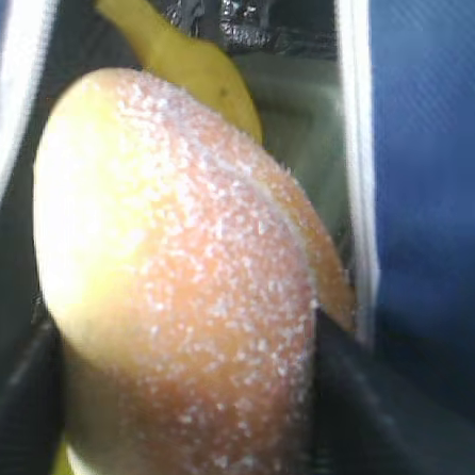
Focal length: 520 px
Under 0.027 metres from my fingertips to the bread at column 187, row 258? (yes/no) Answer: No.
